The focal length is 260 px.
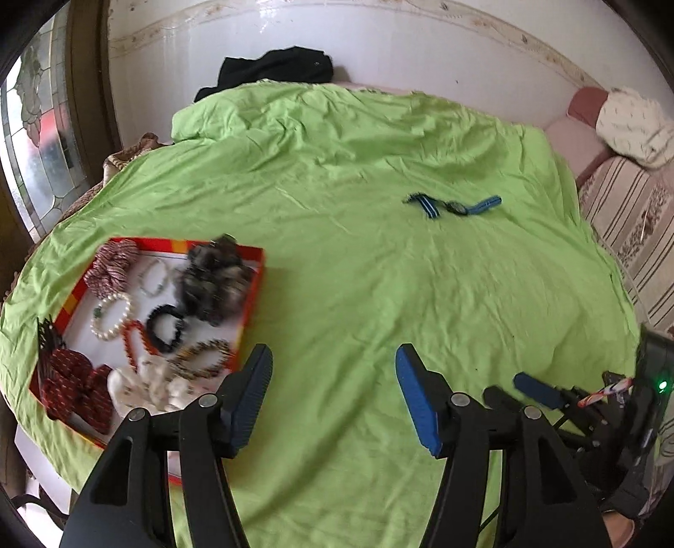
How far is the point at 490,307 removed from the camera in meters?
0.30

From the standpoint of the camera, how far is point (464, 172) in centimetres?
49.9

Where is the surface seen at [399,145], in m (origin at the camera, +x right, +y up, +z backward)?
(0.141, 0.296, -0.495)

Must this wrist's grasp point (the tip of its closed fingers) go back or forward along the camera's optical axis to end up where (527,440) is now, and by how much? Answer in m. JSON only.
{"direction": "back", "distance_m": 0.080}

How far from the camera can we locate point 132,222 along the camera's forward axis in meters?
0.34

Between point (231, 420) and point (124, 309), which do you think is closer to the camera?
point (231, 420)

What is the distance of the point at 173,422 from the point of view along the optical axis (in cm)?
6.4

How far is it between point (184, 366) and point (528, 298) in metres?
0.45

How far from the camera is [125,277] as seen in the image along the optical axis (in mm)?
251

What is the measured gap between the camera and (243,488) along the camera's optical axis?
0.474ft

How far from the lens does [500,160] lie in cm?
48.8

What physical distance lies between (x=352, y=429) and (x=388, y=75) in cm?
90.7

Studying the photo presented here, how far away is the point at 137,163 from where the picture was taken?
0.45 metres

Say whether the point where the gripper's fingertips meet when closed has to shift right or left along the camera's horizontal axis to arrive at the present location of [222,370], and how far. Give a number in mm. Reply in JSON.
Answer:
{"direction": "left", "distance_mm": 95}

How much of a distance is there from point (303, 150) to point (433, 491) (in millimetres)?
615

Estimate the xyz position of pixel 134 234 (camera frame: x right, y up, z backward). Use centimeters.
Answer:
(-32.4, 7.7, -32.2)

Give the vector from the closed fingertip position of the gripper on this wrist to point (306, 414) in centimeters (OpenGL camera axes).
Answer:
(-2.4, -7.8, -7.0)

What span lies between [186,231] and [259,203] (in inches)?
5.22

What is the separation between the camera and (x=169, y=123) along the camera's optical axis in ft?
2.52

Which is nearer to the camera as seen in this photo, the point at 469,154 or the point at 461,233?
the point at 461,233

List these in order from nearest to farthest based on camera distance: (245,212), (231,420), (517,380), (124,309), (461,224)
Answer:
(231,420) → (517,380) → (124,309) → (245,212) → (461,224)

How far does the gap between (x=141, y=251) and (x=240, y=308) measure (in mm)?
207

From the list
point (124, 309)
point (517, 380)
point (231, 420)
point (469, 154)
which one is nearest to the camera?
point (231, 420)

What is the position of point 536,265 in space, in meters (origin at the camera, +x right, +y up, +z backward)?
(0.364, 0.029, -0.365)

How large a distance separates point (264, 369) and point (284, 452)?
4.72 inches

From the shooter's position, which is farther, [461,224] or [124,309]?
[461,224]

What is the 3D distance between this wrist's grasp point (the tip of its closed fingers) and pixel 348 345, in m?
0.13
